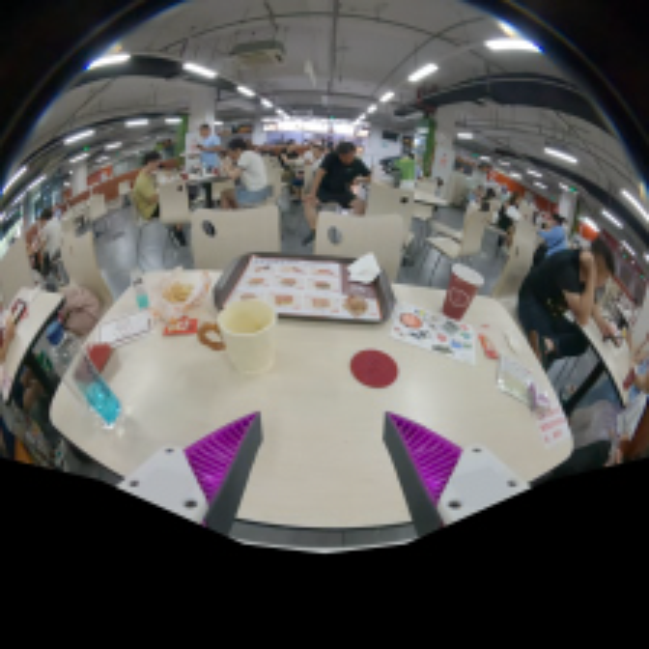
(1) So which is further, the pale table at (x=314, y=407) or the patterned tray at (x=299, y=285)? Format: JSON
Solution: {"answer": "patterned tray"}
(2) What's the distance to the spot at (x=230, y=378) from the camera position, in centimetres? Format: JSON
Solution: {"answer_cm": 41}
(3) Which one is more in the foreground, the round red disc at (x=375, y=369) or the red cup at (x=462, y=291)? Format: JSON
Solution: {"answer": "round red disc"}
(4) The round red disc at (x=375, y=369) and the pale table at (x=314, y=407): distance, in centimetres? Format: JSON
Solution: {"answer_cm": 14}
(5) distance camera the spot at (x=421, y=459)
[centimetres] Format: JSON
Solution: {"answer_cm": 9}
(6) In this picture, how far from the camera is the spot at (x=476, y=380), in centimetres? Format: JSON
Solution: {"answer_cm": 44}
